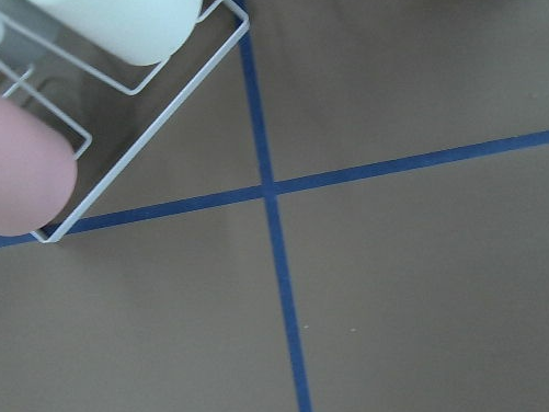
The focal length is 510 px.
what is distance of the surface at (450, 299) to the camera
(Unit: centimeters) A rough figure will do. ~41 centimetres.
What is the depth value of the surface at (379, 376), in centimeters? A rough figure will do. ~40 centimetres.
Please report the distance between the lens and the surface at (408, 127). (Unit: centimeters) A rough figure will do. ~43 centimetres.
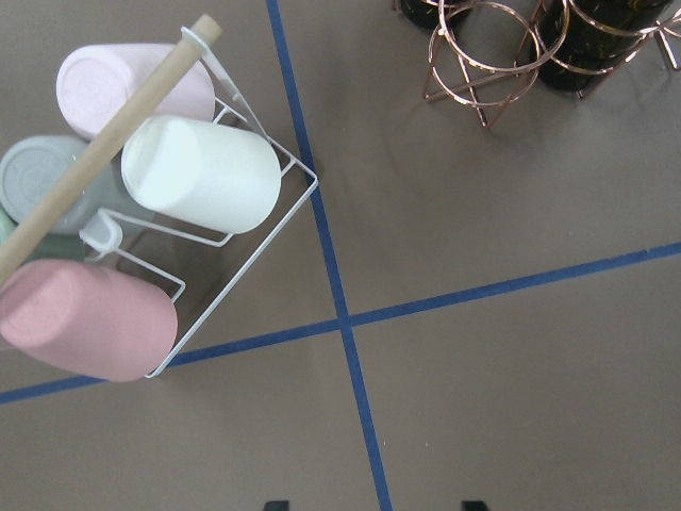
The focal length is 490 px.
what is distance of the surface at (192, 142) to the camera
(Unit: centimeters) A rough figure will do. ~28 centimetres.
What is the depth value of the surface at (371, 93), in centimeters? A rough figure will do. ~45 centimetres.
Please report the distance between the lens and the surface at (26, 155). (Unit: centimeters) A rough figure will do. ~28 centimetres.
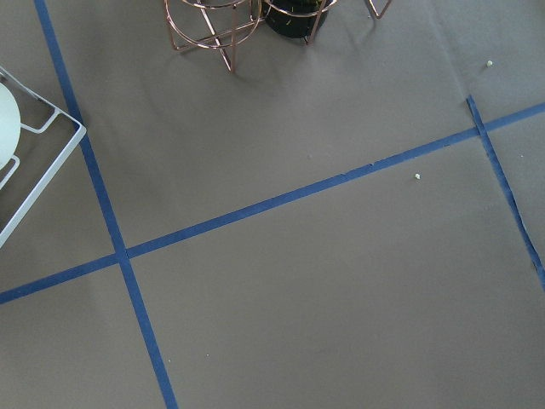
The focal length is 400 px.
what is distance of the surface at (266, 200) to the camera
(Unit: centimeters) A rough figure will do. ~40 centimetres.
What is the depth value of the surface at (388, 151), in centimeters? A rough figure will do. ~42 centimetres.
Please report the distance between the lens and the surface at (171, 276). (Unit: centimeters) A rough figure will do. ~38 centimetres.
